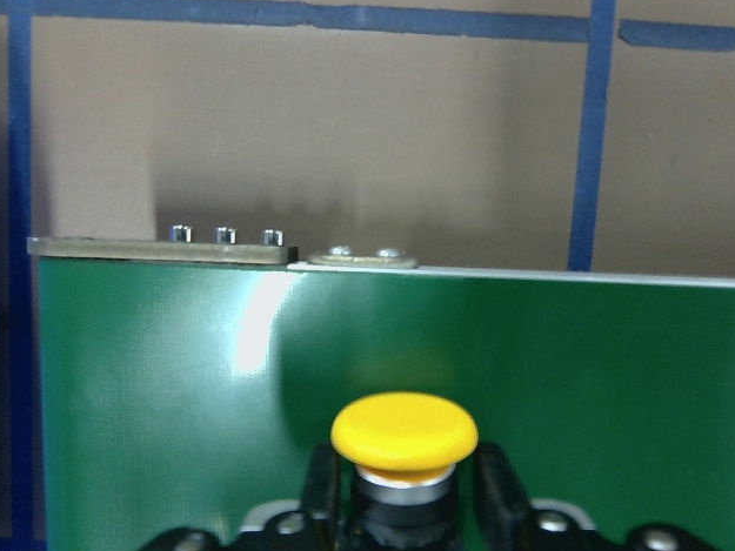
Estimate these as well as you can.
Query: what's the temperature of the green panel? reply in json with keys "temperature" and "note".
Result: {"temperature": null, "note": "can't tell the panel's temperature from a photo"}
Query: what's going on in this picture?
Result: a gripper is holding a dark cylindrical thing with a rounded yellow top in front of a shiny green panel, with brown board and blue tape behind it.
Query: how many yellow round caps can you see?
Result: there's just one yellow round cap.
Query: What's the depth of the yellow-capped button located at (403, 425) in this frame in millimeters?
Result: 149 mm.
